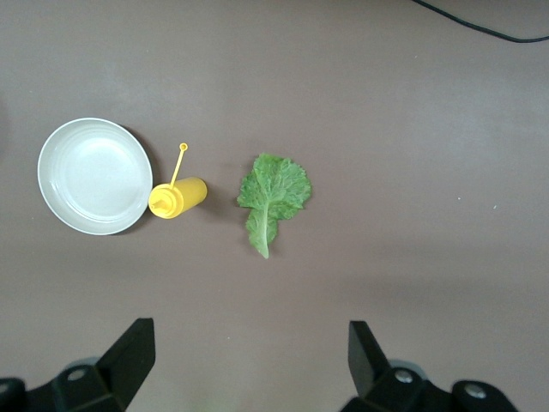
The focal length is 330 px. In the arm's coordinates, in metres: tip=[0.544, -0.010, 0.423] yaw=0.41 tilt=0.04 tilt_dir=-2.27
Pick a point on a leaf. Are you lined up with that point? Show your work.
Leaf: at (275, 189)
Spot straight below the gripper: (276, 210)
Offset right in the picture ≈ -0.001 m
Offset up in the picture ≈ 0.038 m
Picture right, in the arm's axes = (cos(yaw), sin(yaw)) = (cos(0.41), sin(0.41)) = (0.917, 0.399)
Picture up, in the arm's axes = (-sin(yaw), cos(yaw)) = (-0.399, 0.917)
Move = offset right · picture right + offset up · picture up = -0.001 · (0.917, 0.399) + 0.038 · (-0.399, 0.917) = (-0.016, 0.034) m
New position = tip + move = (0.544, -0.010) + (-0.016, 0.034) = (0.528, 0.024) m
Length of the move = √((-0.016)² + 0.034²) = 0.038 m
Lined up (within 0.02 m)? 0.038 ≥ 0.02, so no
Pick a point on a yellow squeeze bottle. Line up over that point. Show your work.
Yellow squeeze bottle: at (172, 199)
Spot straight below the gripper: (276, 210)
Offset right in the picture ≈ -0.132 m
Offset up in the picture ≈ 0.035 m
Picture right, in the arm's axes = (cos(yaw), sin(yaw)) = (cos(0.41), sin(0.41)) = (0.917, 0.399)
Picture up, in the arm's axes = (-sin(yaw), cos(yaw)) = (-0.399, 0.917)
Move = offset right · picture right + offset up · picture up = -0.132 · (0.917, 0.399) + 0.035 · (-0.399, 0.917) = (-0.135, -0.021) m
New position = tip + move = (0.544, -0.010) + (-0.135, -0.021) = (0.409, -0.031) m
Length of the move = √((-0.135)² + (-0.021)²) = 0.137 m
Already lined up (within 0.02 m)? 0.137 ≥ 0.02, so no
